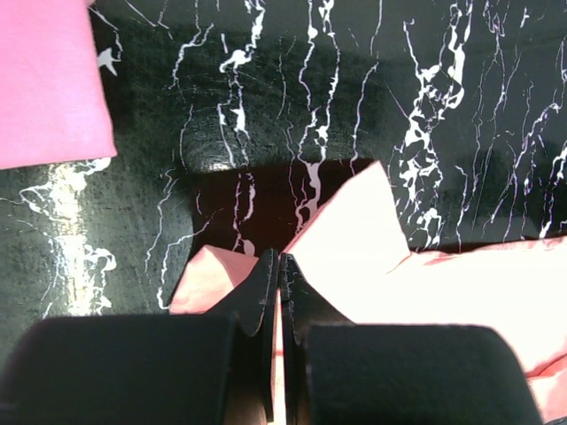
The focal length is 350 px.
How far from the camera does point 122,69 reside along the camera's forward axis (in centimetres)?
20.3

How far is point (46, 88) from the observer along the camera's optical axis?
0.476 feet

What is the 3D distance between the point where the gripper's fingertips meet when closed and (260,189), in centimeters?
11.7

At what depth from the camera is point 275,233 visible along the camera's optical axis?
27.3 cm

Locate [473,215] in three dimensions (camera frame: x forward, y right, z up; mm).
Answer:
(355, 195, 0)

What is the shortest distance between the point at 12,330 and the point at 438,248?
35.8 cm

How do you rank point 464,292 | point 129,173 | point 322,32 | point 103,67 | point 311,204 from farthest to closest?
point 464,292
point 311,204
point 322,32
point 129,173
point 103,67

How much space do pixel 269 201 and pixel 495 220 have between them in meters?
0.263

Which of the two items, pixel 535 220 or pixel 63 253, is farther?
pixel 535 220

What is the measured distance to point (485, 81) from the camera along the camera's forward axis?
1.023 ft

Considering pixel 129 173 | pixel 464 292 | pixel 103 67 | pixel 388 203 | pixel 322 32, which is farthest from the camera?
pixel 464 292

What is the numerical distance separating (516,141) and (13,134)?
16.08 inches

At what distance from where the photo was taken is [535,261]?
1.342ft

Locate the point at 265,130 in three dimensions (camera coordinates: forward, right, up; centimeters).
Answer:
(24.7, -1.4, 6.1)

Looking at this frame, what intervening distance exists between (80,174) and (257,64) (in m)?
0.134

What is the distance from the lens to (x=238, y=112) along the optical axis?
23.6 centimetres

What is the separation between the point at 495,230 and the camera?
0.376m

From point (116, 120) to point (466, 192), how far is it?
0.315 m

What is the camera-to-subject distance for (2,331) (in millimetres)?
218

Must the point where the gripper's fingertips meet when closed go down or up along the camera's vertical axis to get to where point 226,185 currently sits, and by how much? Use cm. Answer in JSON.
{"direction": "up", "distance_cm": 4.1}

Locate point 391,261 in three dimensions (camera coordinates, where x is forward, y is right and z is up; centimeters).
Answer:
(32.8, 10.1, -4.4)

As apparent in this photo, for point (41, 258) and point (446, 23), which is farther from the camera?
point (446, 23)

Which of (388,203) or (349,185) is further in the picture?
(388,203)

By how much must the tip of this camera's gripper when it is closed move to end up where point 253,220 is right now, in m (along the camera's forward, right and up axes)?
(0.114, -0.022, 0.016)

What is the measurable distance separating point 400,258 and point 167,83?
25.1 centimetres

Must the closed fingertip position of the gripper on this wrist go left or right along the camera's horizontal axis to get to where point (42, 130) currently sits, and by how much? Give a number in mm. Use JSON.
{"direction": "left", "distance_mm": 105}

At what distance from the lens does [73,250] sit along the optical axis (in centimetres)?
22.0
